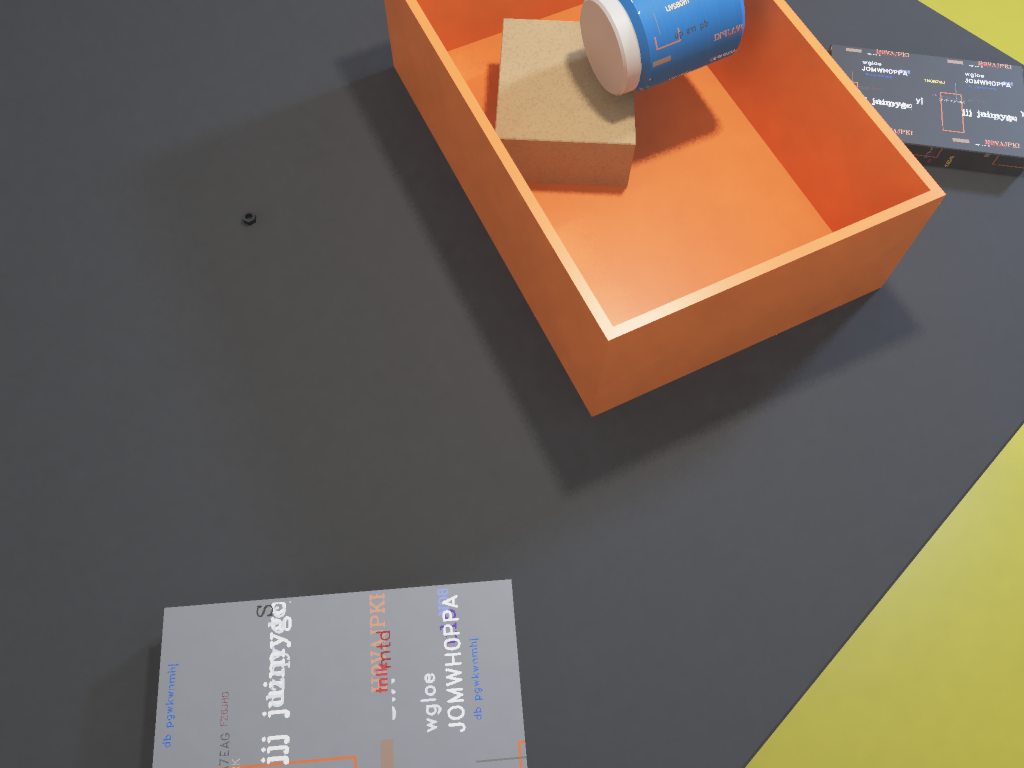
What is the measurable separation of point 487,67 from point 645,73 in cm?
18.5

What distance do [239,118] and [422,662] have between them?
0.497 m

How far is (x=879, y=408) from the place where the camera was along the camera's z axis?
0.694 m

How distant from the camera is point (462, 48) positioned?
841 mm

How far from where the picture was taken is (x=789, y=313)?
69.3 cm

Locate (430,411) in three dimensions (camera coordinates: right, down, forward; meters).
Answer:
(-0.060, 0.020, 0.691)

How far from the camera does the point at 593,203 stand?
76.9 centimetres

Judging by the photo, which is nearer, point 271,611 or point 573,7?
point 271,611

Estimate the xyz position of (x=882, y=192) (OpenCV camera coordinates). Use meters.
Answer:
(0.271, -0.140, 0.680)

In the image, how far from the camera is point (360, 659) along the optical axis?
58.5 centimetres

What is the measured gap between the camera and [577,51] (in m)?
0.768

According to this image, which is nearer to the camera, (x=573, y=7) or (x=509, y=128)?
(x=509, y=128)

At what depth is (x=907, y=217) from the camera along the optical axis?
2.083 feet

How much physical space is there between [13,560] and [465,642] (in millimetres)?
320

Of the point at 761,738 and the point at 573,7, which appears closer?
the point at 761,738

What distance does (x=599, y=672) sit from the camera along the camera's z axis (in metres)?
0.611

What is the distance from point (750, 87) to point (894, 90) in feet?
0.419
